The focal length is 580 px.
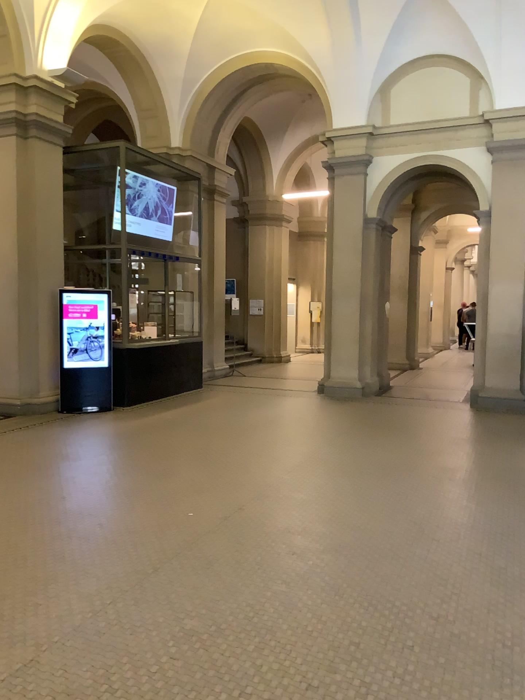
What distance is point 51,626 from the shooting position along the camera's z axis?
2822mm

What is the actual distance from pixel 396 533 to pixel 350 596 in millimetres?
955

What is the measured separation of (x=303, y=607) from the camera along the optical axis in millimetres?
3055

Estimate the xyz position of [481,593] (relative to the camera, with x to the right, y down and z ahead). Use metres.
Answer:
(1.22, 1.39, 3.22)

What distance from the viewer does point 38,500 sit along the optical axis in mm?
4539

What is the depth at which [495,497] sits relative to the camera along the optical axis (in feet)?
15.2

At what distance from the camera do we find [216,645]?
2.71 m

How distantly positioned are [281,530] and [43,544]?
1574 millimetres

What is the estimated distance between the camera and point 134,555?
11.9ft

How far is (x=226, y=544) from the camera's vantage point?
3.81 m

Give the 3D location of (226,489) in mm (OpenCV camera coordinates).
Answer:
(-288, 1229, 4855)

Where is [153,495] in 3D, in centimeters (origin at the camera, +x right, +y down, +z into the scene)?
(-88, 124, 471)

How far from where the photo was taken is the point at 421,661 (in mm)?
2604

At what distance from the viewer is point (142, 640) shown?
2736mm
